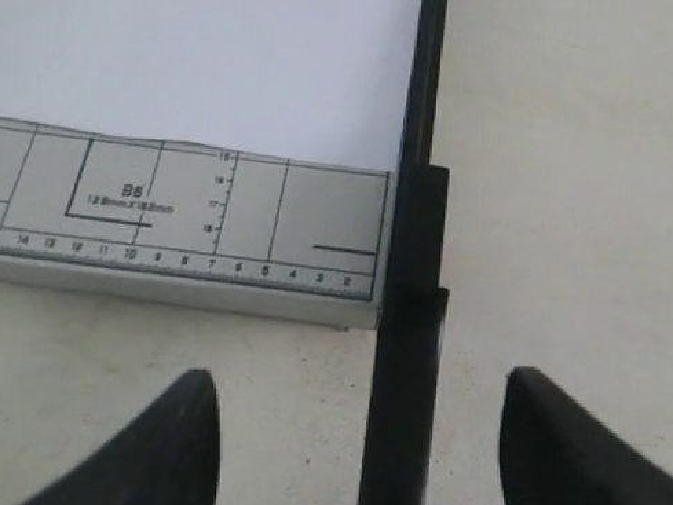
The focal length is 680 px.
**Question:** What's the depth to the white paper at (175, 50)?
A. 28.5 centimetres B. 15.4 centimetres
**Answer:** A

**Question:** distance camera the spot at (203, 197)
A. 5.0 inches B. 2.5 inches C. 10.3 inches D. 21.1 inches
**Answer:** C

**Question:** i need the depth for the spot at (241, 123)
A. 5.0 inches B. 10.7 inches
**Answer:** B

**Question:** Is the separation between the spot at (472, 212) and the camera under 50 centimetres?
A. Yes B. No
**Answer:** A

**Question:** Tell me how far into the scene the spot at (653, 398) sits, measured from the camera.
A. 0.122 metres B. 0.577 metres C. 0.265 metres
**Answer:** C

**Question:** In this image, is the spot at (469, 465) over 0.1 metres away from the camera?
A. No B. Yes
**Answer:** B

